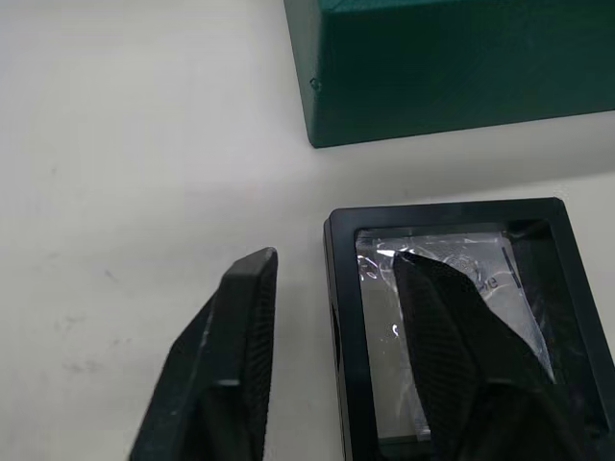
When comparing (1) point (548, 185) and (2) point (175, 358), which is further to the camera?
(1) point (548, 185)

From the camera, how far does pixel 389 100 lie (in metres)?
0.109

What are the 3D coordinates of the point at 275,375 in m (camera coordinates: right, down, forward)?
(-0.009, 0.040, 0.103)

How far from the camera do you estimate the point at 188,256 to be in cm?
11.4

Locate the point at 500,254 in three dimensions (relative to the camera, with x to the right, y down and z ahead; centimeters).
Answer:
(5.8, 0.8, 11.2)

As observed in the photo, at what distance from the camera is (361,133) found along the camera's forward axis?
12.5cm

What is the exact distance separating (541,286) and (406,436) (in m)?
0.057

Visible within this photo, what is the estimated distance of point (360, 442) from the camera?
8.6cm

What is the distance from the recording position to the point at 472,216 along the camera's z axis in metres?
0.106

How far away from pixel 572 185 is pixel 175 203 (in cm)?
13.4

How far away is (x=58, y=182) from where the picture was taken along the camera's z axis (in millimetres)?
120

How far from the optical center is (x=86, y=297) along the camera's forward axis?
0.110 meters

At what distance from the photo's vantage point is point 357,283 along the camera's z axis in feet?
0.323

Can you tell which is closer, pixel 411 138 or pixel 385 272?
pixel 385 272

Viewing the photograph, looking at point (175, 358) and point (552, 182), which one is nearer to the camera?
point (175, 358)

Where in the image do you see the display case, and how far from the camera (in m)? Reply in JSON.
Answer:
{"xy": [511, 298], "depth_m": 0.111}

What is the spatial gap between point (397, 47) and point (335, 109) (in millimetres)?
25
